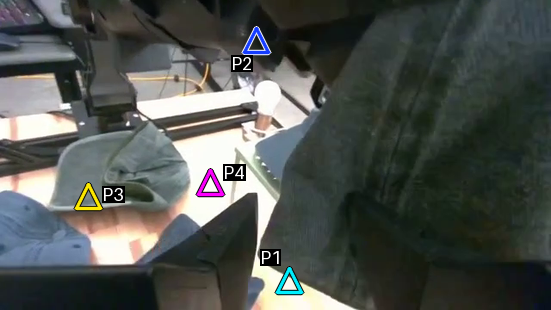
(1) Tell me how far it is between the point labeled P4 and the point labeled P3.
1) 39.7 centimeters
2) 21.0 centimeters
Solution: 2
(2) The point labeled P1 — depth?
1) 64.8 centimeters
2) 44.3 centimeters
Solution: 2
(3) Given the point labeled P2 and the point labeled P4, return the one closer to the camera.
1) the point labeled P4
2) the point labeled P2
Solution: 2
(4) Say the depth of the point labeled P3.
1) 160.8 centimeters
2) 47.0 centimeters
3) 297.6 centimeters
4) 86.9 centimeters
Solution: 2
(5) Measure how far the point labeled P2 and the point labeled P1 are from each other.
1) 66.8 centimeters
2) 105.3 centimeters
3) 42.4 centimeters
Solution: 3
